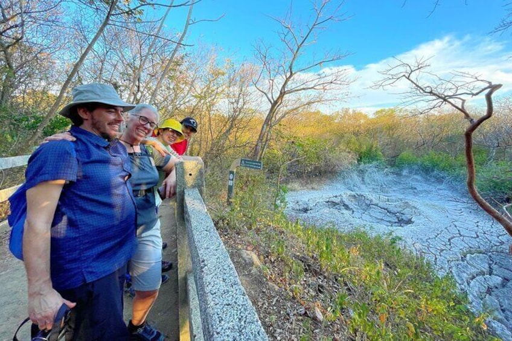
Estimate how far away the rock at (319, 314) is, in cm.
242.8
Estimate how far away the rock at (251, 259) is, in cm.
284.0
